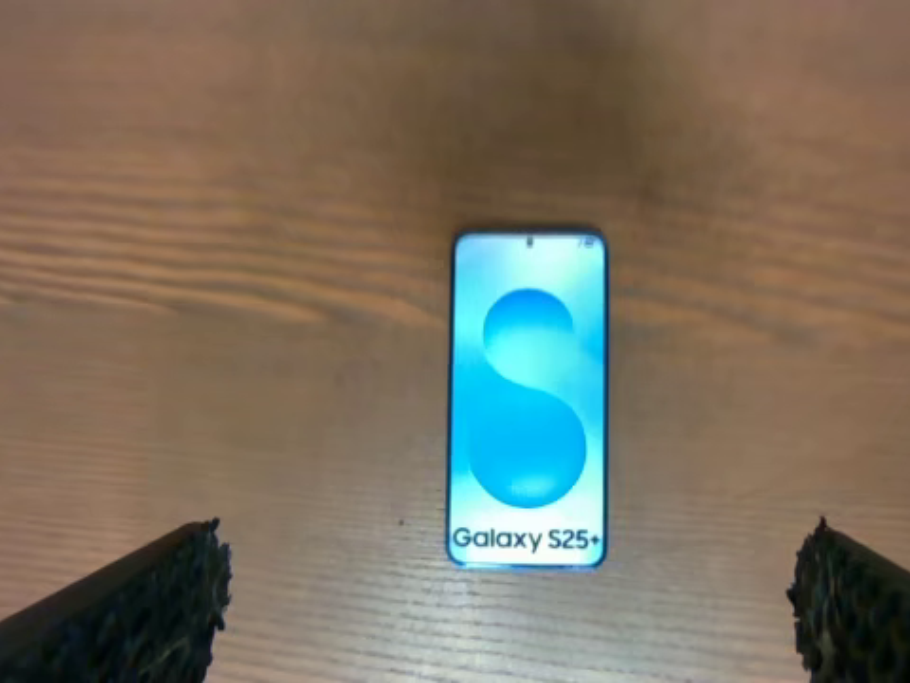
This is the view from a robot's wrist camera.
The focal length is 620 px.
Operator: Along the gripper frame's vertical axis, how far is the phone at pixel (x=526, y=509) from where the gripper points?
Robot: down by 0.122 meters
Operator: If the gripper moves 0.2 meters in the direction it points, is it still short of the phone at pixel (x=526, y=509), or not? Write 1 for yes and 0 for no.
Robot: 0
